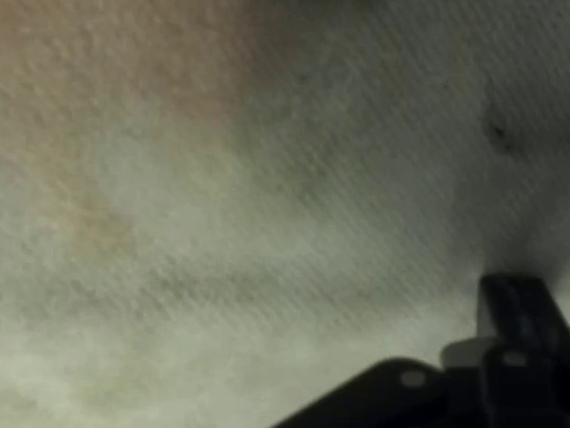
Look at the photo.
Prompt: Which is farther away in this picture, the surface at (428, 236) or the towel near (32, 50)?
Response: surface at (428, 236)

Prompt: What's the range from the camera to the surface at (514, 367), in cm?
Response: 12.0

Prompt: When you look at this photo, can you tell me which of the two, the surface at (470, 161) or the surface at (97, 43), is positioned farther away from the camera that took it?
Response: surface at (470, 161)

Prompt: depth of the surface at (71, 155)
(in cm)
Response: 13.5

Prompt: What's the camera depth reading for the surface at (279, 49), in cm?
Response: 13.4

